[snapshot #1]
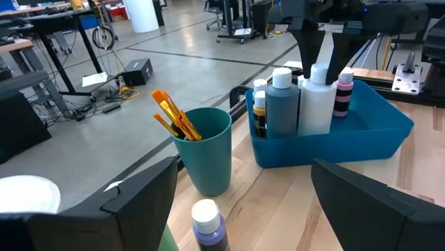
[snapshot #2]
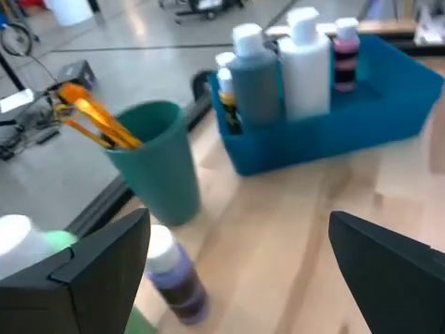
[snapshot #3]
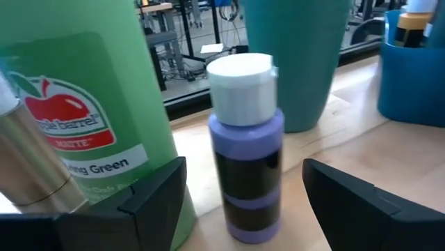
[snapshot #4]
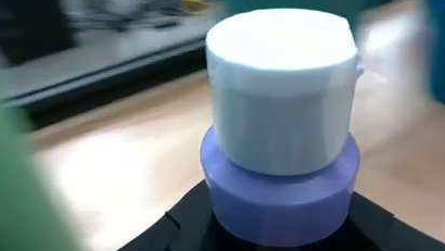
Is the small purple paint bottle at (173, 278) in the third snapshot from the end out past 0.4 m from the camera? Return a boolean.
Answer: False
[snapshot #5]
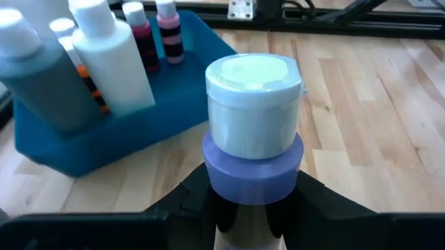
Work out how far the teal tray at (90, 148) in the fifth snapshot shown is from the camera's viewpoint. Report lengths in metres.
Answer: 0.228
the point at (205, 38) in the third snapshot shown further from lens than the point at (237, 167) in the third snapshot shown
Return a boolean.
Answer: True
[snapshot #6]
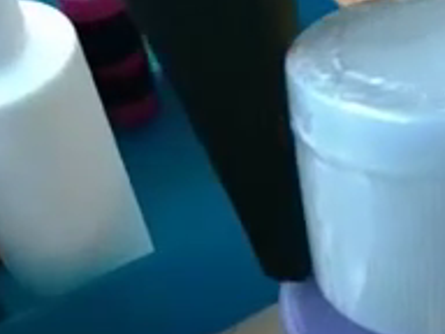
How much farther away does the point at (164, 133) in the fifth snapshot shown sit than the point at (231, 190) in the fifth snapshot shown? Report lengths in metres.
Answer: 0.211
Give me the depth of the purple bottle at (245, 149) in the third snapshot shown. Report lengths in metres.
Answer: 0.092
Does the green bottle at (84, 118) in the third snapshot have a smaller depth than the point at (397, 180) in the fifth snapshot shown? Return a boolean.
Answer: True
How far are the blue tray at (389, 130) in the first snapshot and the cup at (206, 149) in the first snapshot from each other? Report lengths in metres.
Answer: 0.277
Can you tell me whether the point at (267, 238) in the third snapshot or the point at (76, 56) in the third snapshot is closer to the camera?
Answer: point at (76, 56) in the third snapshot
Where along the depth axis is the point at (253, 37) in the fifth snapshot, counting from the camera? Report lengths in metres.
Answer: 0.439
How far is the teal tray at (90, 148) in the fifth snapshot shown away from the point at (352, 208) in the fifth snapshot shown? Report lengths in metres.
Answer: 0.239
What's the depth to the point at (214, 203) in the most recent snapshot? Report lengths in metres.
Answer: 0.359
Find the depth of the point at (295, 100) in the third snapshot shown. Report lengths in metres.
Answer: 0.187
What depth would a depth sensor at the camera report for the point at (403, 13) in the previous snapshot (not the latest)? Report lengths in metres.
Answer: 0.466
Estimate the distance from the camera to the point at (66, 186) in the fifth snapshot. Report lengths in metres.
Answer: 0.247
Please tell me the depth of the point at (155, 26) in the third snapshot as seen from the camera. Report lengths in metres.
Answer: 2.741
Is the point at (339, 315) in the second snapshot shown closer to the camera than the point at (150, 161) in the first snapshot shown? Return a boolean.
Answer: True
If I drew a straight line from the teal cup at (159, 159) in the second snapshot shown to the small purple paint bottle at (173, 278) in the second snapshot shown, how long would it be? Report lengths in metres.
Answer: 0.105
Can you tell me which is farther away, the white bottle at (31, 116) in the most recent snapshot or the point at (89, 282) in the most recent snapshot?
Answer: point at (89, 282) in the most recent snapshot
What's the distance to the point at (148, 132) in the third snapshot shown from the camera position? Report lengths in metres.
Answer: 0.092
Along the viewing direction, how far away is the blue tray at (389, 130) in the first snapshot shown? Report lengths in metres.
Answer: 0.336
